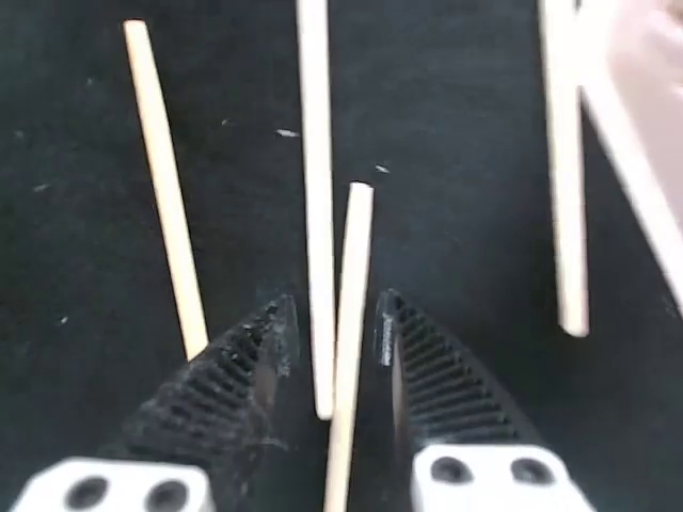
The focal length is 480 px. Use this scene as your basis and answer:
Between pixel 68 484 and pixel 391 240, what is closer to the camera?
pixel 68 484

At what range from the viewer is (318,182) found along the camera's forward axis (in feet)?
0.408

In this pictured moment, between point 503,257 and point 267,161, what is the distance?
69 millimetres

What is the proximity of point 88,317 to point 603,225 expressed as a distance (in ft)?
0.460

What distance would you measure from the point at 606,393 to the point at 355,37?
124mm

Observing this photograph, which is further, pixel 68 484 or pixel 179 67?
pixel 179 67

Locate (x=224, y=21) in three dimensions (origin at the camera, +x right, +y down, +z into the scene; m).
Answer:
(-0.026, -0.055, 0.116)

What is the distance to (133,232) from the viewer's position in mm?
122

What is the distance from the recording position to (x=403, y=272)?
0.131 metres

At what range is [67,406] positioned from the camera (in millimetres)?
128

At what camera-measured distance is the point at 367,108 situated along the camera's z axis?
0.123m

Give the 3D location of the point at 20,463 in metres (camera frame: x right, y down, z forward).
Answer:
(-0.084, 0.057, 0.129)

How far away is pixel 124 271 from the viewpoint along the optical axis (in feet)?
0.405

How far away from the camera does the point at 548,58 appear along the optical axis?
0.126m

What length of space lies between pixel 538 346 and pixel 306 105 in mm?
93

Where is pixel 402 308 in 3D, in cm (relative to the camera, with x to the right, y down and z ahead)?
(1.7, 1.5, 12.5)

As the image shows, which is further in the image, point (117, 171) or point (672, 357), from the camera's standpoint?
point (672, 357)

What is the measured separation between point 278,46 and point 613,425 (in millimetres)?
144

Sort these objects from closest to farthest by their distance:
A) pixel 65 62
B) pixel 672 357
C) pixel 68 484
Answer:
pixel 68 484
pixel 65 62
pixel 672 357

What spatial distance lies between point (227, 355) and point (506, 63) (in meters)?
0.100

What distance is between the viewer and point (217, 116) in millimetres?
120

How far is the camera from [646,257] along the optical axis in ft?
0.454

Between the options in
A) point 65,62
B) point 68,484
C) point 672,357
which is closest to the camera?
point 68,484
